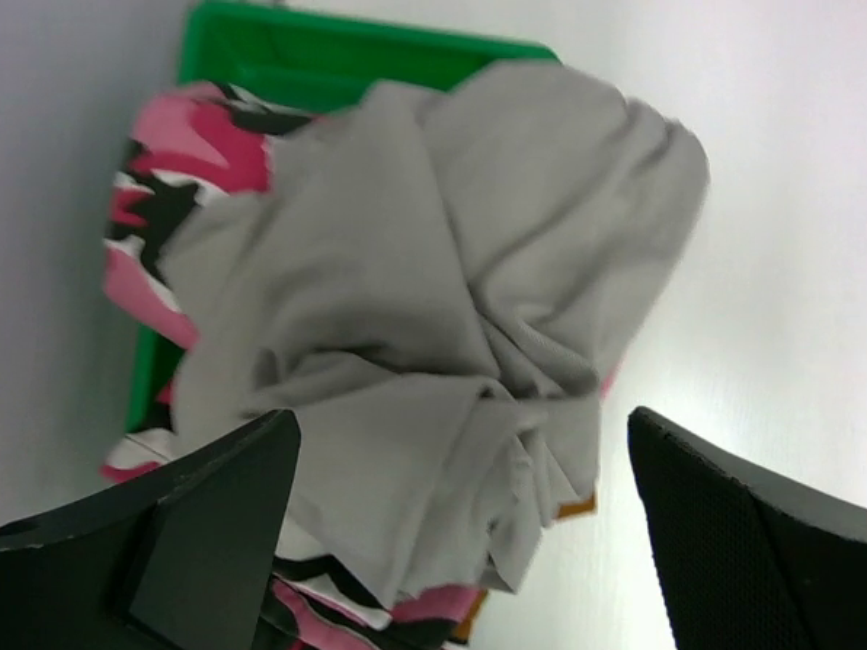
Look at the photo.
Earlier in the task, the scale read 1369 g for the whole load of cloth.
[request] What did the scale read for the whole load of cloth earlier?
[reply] The scale read 1369 g.
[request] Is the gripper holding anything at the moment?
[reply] No, its two dark jaws are open with nothing gripped between them.
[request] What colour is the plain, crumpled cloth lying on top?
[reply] The plain crumpled cloth is grey.
[request] How far would the fingers have to move in a straight line to touch the green tray at (346, 50)?
[reply] 33.1 centimeters from the fingertips.
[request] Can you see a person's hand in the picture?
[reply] No, there isn't one.
